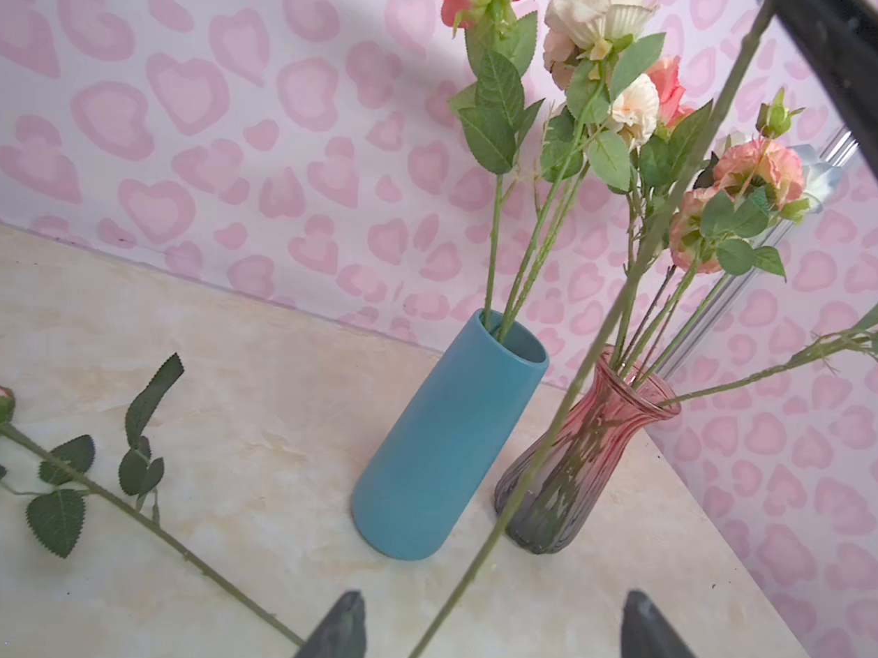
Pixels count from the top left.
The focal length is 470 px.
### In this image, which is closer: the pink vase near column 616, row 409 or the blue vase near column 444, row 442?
The blue vase, I think.

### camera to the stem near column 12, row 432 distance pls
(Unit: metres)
Close to 0.33 metres.

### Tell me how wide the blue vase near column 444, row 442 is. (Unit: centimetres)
It's about 8 centimetres across.

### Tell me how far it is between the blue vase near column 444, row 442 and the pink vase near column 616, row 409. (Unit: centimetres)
That's roughly 18 centimetres.

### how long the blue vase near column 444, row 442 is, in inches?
9 inches end to end.

